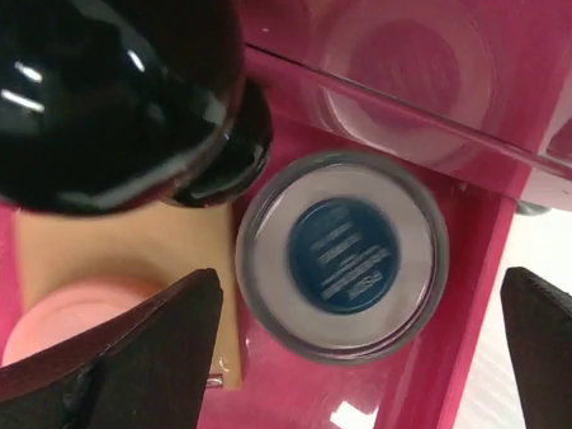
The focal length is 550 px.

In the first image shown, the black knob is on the left.
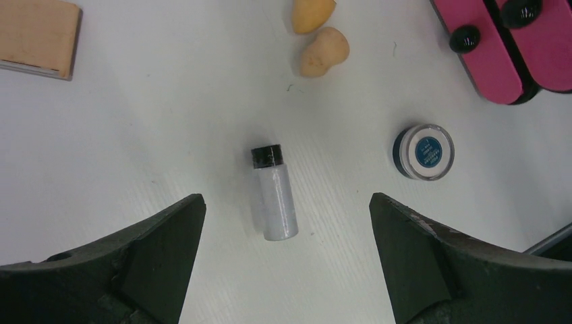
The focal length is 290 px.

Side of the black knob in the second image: right.
